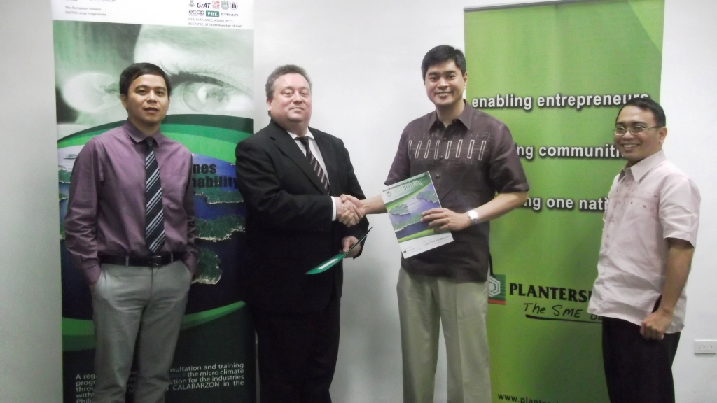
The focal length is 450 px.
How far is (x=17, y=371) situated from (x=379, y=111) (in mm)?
2666

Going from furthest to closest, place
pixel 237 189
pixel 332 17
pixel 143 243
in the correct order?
pixel 332 17
pixel 237 189
pixel 143 243

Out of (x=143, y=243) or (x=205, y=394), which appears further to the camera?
(x=205, y=394)

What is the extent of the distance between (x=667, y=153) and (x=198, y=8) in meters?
2.65

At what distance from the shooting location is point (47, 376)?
2.70 metres

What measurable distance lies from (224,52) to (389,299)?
5.77 ft

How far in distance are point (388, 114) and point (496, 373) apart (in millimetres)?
1643

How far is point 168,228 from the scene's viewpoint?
2.07 metres

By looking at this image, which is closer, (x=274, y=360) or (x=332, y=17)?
(x=274, y=360)

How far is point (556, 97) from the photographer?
7.64 feet

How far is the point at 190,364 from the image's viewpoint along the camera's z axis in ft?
7.79

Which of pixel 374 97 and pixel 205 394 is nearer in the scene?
pixel 205 394

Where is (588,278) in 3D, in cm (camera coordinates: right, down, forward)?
(119, 40, 236)

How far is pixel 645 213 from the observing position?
1.83 m

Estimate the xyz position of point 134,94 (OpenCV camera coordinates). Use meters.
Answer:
(-1.01, -0.48, 2.04)

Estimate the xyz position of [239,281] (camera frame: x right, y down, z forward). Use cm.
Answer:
(-62, 42, 239)

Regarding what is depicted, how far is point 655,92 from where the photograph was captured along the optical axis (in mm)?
2201

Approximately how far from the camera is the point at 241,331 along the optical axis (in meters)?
2.41

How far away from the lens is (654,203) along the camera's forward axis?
181cm

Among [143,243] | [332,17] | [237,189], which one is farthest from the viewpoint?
[332,17]

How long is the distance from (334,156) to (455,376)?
47.6 inches

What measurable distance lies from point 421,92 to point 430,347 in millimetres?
1491

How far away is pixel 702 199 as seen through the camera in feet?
8.43
